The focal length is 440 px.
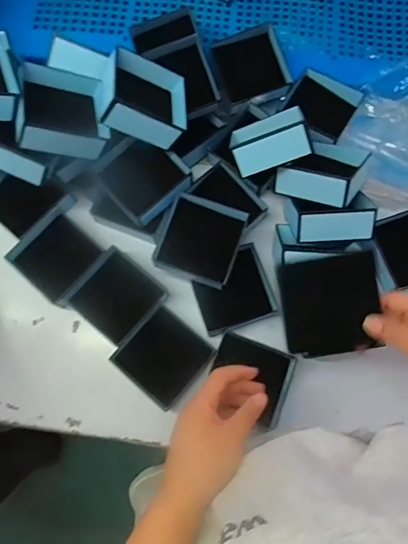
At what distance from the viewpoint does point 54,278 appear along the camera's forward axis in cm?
61.3

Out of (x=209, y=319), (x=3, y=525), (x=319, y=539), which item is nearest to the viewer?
(x=319, y=539)

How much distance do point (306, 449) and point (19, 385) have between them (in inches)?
16.54

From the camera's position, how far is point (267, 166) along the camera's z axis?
0.536m

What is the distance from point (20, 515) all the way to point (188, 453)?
1.381m

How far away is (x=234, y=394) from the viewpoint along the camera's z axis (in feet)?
1.470

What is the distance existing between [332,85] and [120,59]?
1.046ft

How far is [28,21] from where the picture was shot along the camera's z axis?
0.704m

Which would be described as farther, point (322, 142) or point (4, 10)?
point (4, 10)

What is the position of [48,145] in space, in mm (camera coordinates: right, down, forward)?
(-182, -149, 502)

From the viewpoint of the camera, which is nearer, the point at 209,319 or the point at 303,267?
the point at 303,267

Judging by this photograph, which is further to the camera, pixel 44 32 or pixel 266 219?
pixel 44 32

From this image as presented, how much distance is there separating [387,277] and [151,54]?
485 millimetres

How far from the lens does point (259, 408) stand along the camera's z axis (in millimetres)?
410

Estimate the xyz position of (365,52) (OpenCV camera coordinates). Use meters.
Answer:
(0.261, -0.356, 0.689)

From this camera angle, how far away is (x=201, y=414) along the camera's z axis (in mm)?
395

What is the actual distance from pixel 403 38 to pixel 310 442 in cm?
66.3

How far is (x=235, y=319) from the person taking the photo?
2.001 feet

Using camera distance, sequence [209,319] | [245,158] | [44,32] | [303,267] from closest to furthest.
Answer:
1. [303,267]
2. [245,158]
3. [209,319]
4. [44,32]

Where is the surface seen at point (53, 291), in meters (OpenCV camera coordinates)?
(-0.211, 0.027, 0.610)

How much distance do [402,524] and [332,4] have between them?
2.480 ft

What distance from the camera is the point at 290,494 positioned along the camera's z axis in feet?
0.928

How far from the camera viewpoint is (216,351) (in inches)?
22.56
